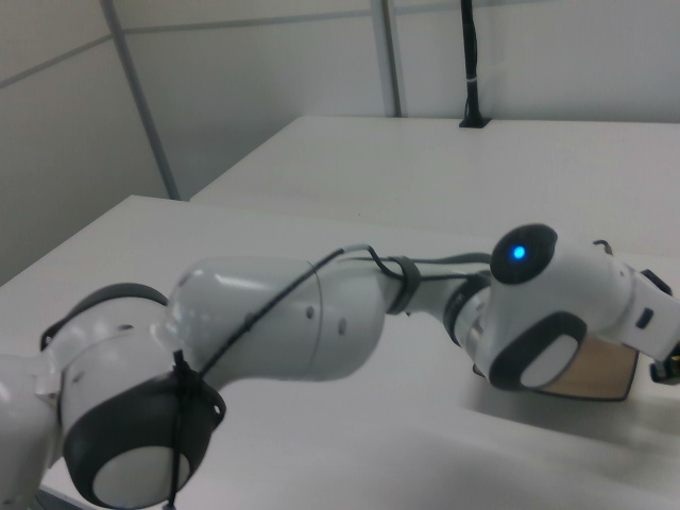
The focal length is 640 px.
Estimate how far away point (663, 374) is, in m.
0.736
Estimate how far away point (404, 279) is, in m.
0.691
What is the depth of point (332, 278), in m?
0.555
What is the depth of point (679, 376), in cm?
73.6
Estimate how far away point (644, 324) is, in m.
0.660
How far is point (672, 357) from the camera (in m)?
0.772
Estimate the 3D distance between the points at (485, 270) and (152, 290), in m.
0.361
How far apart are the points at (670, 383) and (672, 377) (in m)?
0.030
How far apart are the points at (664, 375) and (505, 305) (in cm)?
24.4
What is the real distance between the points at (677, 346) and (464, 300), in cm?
27.1
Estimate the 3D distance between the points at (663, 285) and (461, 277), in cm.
28.4
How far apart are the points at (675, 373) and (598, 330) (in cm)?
12.7
